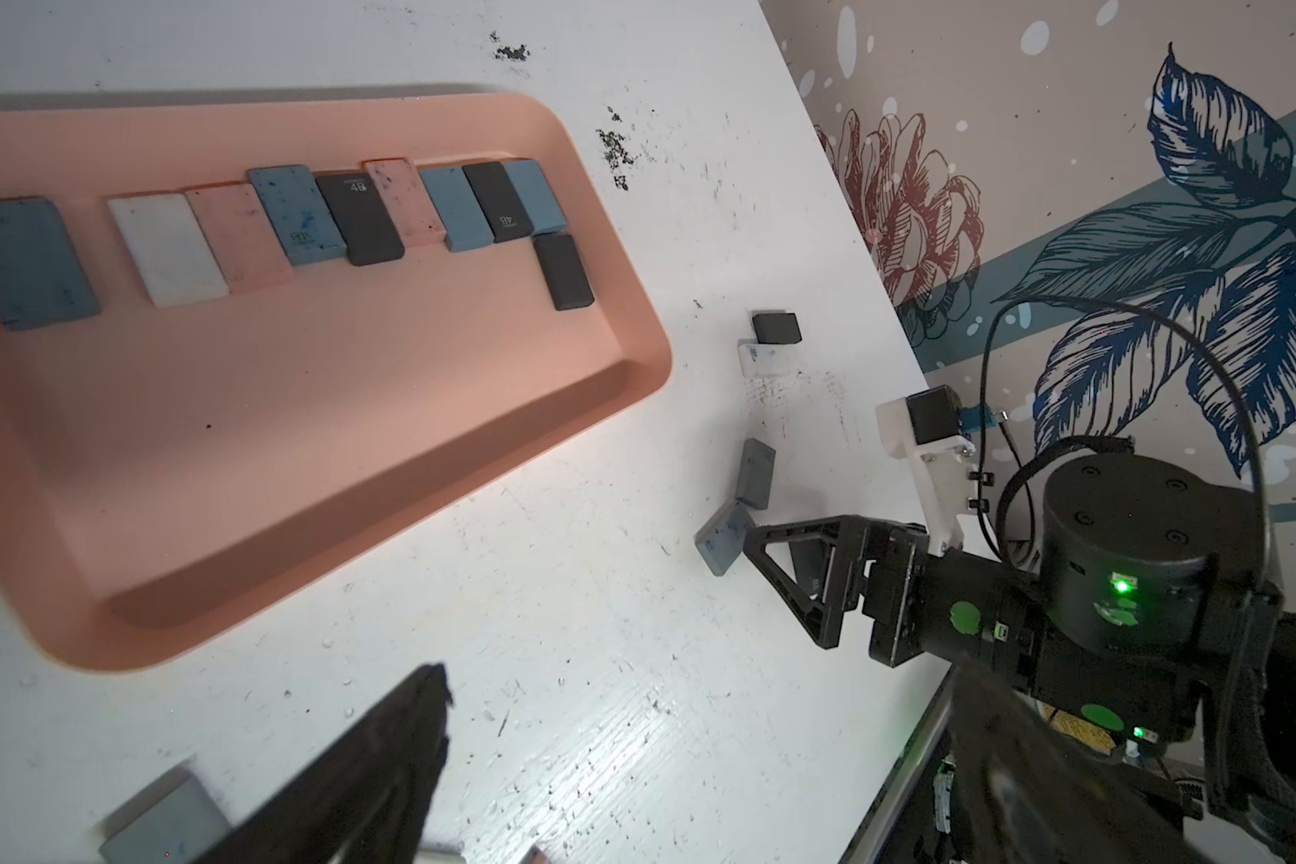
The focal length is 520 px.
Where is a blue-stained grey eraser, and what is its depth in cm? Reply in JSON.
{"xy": [548, 220], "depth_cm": 32.9}
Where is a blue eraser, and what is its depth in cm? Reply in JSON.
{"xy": [303, 224], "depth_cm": 24.9}
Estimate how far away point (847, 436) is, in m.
0.467
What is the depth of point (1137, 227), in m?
0.445
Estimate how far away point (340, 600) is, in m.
0.230
